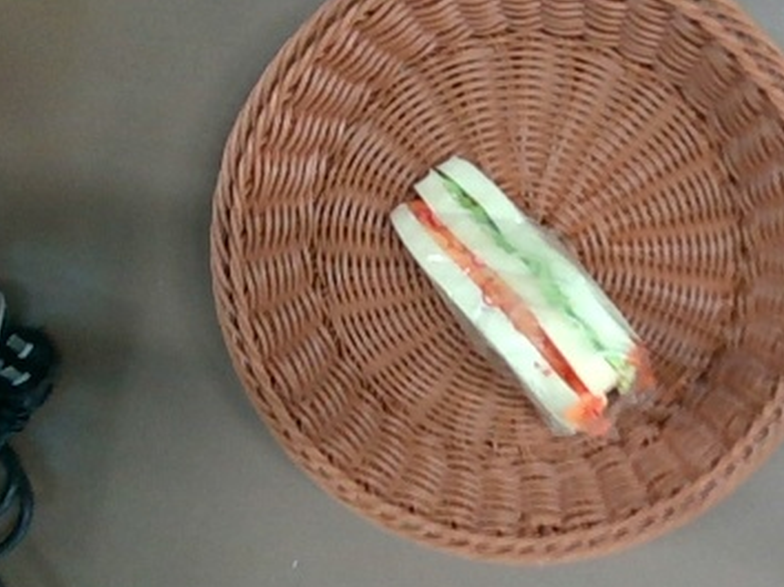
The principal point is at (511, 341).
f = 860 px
<question>Express the location of the sandwich relative to the camera as a 3D vector in millimeters, with the axes being x right, y down, z forward.</question>
<answer>(4, -20, 368)</answer>
